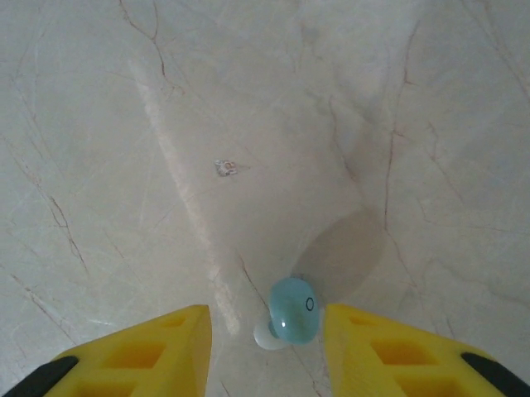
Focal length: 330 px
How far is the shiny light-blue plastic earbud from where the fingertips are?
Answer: Approx. 0.5 in
